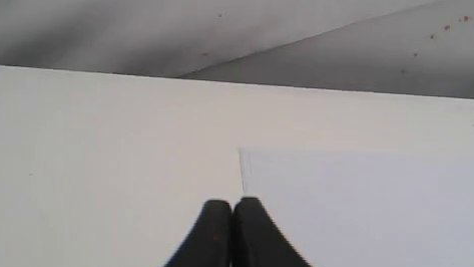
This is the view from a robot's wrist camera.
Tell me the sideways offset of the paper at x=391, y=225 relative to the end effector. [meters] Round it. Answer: 0.15 m right
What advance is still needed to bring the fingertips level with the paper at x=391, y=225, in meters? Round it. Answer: 0.29 m
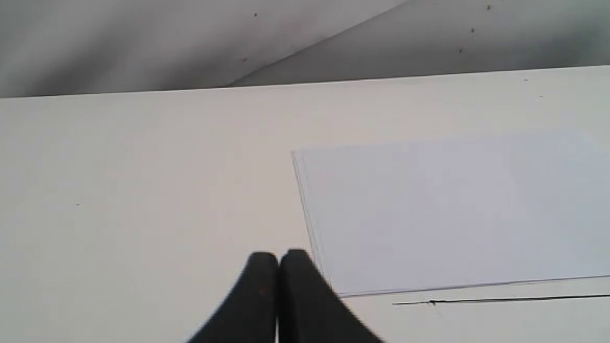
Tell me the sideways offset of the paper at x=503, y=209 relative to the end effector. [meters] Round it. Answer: 0.20 m right
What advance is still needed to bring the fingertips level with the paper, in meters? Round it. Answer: 0.31 m
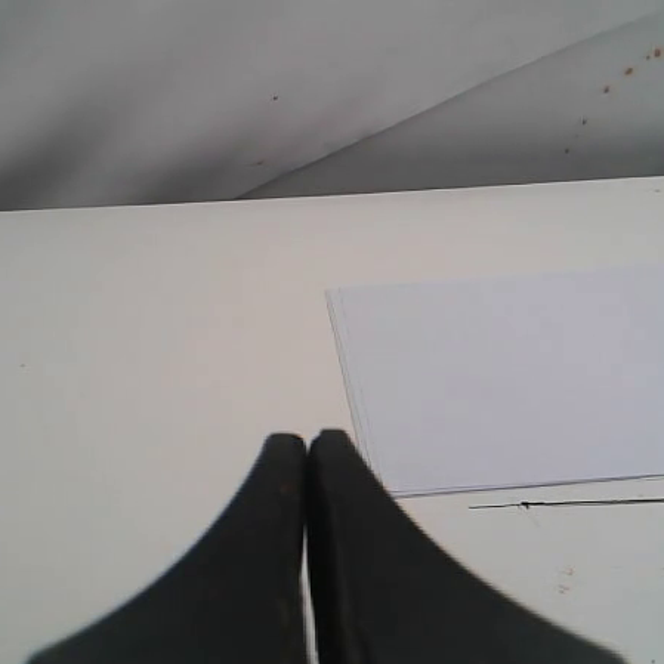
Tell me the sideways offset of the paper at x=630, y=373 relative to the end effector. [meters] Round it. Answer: 0.20 m right
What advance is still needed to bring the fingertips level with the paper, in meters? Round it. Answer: 0.31 m
